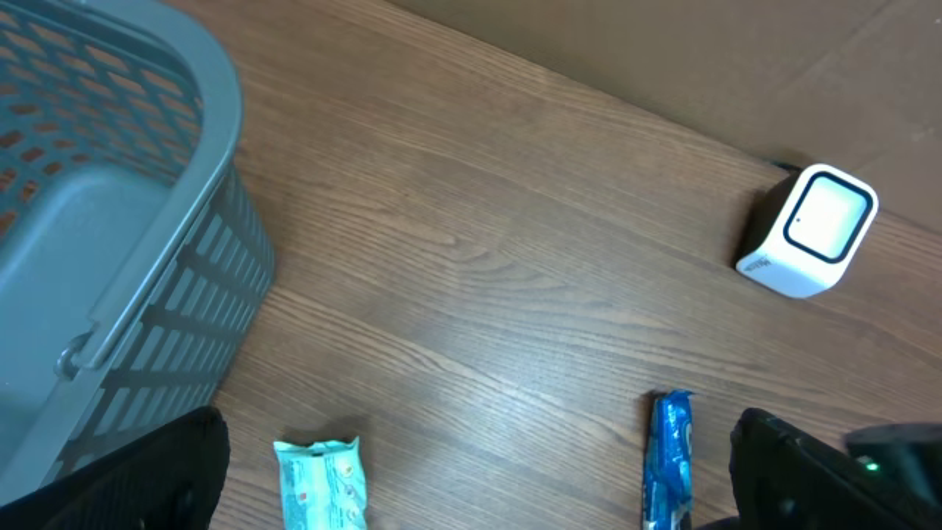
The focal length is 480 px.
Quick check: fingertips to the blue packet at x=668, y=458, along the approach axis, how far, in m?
0.258 meters.
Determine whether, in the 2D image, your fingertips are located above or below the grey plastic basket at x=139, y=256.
The fingertips appear below the grey plastic basket at x=139, y=256 in the 2D image.
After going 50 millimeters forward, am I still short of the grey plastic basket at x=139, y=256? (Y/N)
Y
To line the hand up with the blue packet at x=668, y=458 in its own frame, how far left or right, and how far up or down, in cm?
The in-plane displacement from the gripper axis to the blue packet at x=668, y=458 amounts to 18.7 centimeters to the right and 29.3 centimeters down.
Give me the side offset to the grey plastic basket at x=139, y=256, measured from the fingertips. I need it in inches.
5.9 inches to the left to line up with the grey plastic basket at x=139, y=256.
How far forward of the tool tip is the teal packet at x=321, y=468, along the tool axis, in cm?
That'd be 22.2 centimeters.
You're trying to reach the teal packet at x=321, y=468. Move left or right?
Left, as far as I can tell.
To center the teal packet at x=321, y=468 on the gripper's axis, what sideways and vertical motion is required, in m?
To line the gripper up with the teal packet at x=321, y=468 in its own frame, it should move 0.132 meters to the left and 0.266 meters down.
